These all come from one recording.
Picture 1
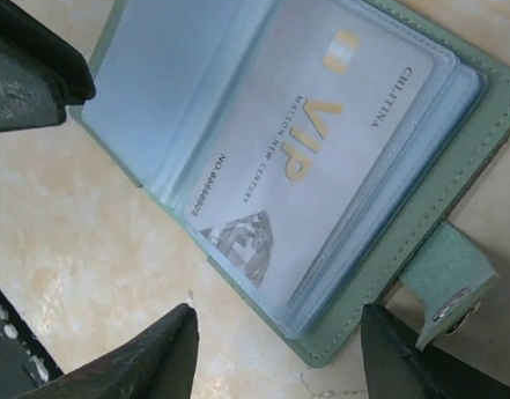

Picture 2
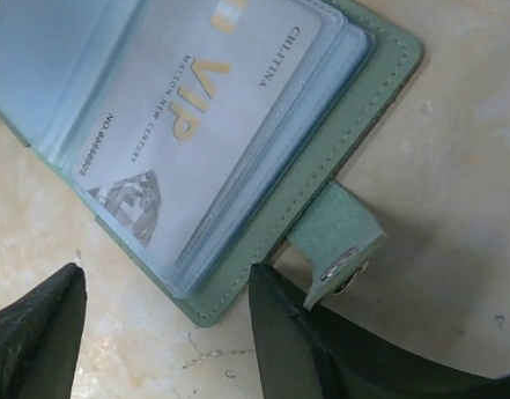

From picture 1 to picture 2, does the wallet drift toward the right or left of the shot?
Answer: left
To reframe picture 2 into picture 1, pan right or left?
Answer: left
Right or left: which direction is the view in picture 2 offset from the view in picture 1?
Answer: right
